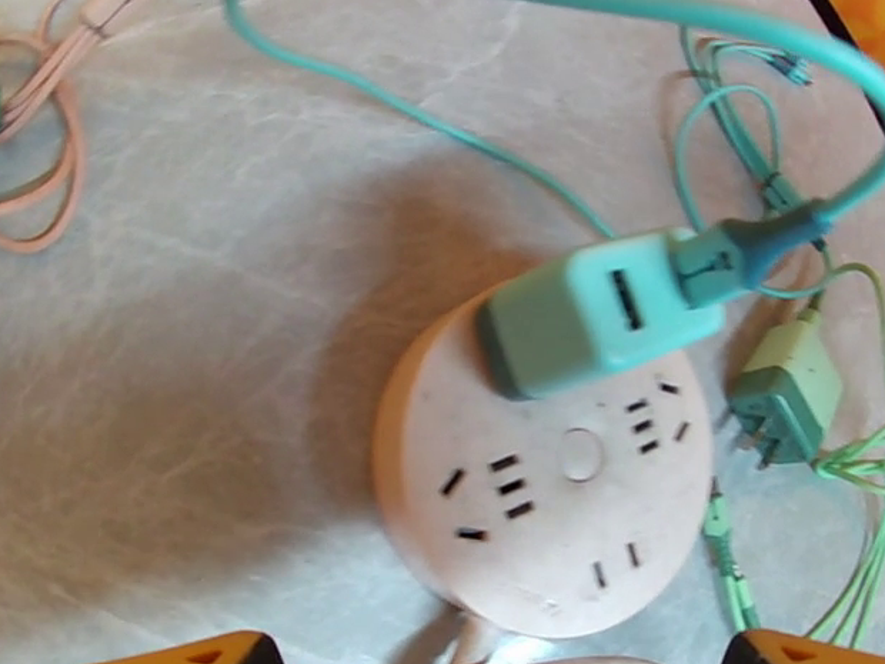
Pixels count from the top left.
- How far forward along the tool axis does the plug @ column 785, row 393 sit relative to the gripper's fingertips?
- 11.8 centimetres
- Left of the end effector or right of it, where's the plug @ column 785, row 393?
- right
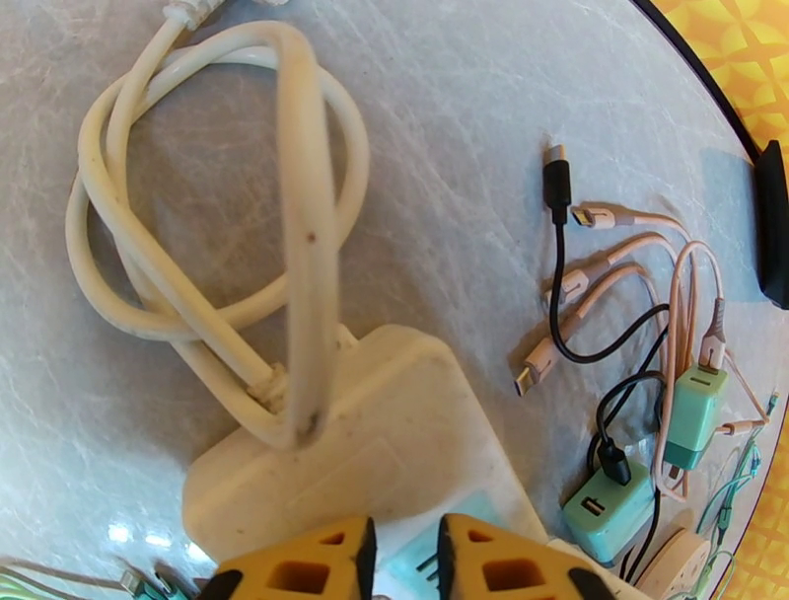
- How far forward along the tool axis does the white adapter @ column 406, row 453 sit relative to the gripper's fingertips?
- 0.9 centimetres
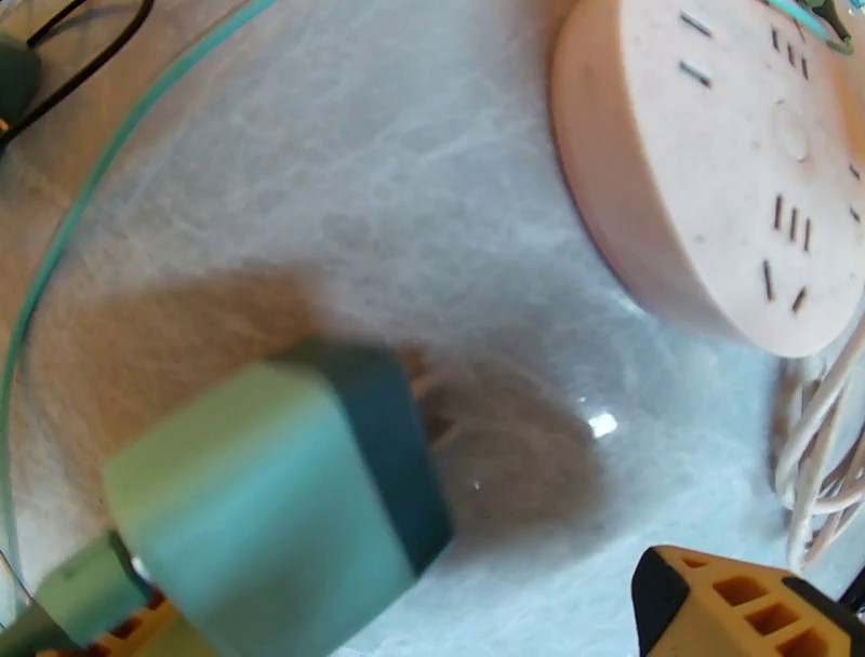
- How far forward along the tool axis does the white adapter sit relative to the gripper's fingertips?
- 1.2 centimetres
